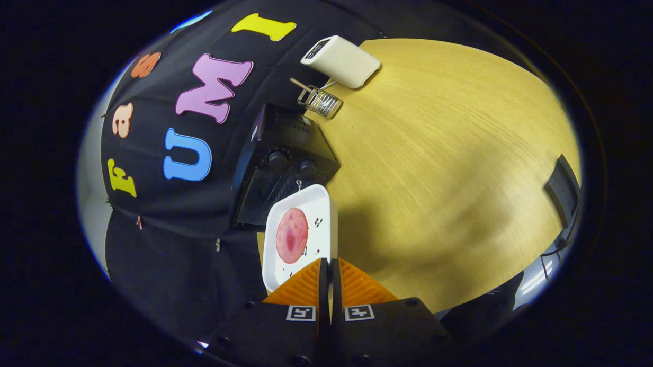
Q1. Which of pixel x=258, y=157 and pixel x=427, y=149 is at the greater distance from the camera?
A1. Pixel x=258, y=157

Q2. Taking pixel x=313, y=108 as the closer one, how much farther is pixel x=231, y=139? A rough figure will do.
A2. 293 millimeters

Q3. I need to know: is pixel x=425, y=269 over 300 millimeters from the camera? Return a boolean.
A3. False

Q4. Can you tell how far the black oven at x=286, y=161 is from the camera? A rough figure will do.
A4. 308 millimeters

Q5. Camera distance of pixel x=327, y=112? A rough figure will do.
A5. 456 millimeters

